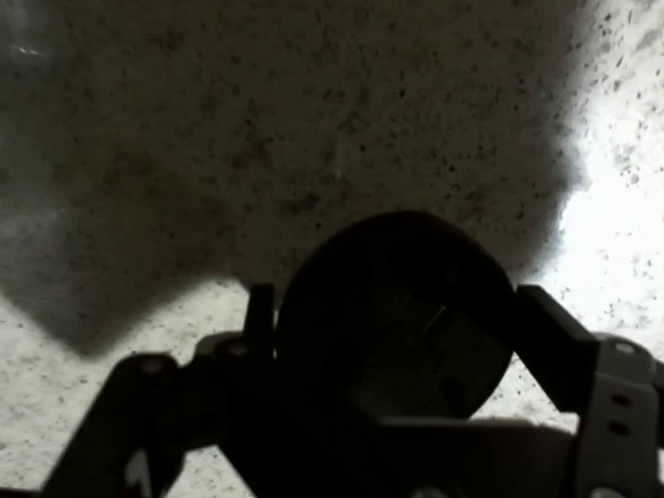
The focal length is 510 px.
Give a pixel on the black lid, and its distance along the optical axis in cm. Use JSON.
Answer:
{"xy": [394, 312], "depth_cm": 15.6}

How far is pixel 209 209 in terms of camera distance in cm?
22.9

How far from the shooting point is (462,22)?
205 millimetres

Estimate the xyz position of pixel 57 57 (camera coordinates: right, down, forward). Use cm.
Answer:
(-12.0, -8.4, 21.4)

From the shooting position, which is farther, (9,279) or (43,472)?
(43,472)

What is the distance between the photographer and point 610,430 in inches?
3.49

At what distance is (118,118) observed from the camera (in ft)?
0.722

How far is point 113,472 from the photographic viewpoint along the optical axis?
8.0 cm

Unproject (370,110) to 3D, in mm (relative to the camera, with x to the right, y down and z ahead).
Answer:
(16, -58, 215)

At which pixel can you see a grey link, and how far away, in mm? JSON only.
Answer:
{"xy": [612, 449], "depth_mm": 82}

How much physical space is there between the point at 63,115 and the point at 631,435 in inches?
9.24

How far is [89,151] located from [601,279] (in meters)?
0.235

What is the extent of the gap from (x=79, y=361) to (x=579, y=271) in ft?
0.802

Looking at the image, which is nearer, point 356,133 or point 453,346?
point 453,346

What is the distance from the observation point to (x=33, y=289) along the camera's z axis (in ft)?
0.801

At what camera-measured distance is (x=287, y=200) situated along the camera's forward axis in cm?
22.6

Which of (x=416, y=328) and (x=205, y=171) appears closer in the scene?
(x=416, y=328)

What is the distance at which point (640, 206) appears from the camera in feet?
0.728

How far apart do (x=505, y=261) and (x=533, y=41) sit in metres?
0.091
